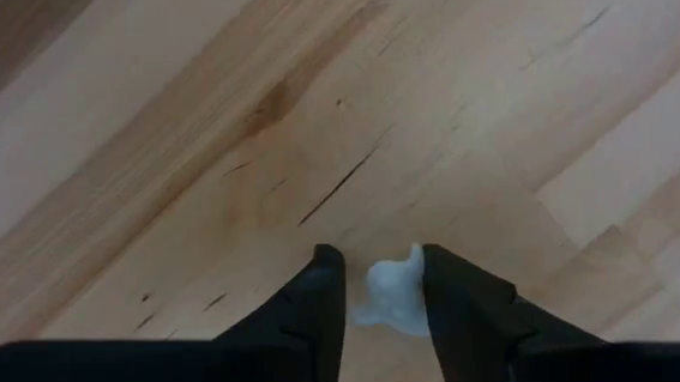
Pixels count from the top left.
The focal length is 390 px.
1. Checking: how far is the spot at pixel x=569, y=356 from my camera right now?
4.6 centimetres
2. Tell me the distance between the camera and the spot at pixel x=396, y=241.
10.6 centimetres
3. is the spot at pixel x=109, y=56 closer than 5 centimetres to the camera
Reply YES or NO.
NO
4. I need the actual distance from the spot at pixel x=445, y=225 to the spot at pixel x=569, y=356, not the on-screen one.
6.0 centimetres
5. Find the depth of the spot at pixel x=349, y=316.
10.9 centimetres
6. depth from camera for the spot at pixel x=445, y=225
10.5 centimetres
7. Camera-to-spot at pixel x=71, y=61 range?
9.8 centimetres
